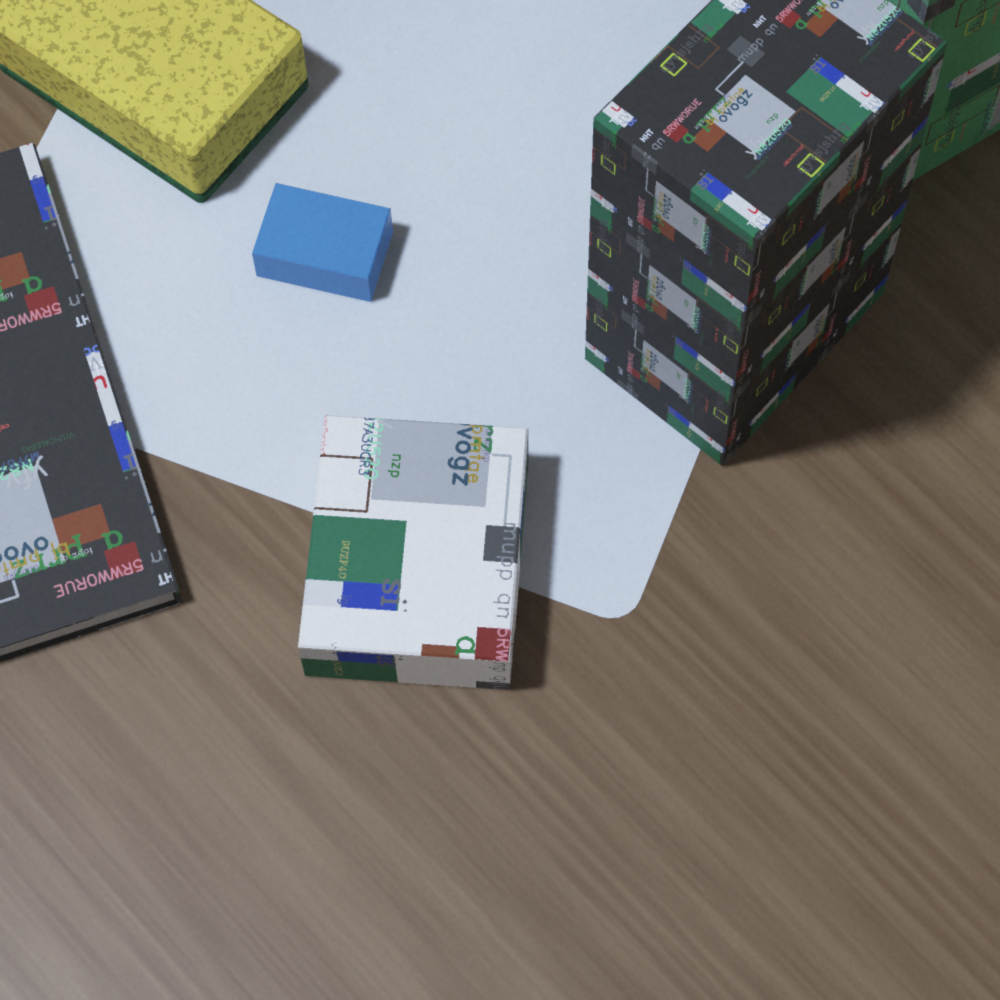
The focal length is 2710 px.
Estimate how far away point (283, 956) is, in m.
0.906
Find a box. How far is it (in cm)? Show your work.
Pixel: (415, 552)
Edges: (403, 682), (424, 421)
Size in pixels = √((424 − 403)² + (682 − 421)²) = 262 px
True size ≈ 9.1 cm
Distance from the camera = focal length × true size / size in pixels = 2710 × 9.1 / 262 = 94.1 cm
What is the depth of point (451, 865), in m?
0.917
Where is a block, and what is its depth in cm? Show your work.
Pixel: (322, 242)
Edges: (260, 228), (384, 256)
Size in pixels = √((384 − 260)² + (256 − 228)²) = 127 px
True size ≈ 4.6 cm
Distance from the camera = focal length × true size / size in pixels = 2710 × 4.6 / 127 = 98.2 cm
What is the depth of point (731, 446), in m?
0.964
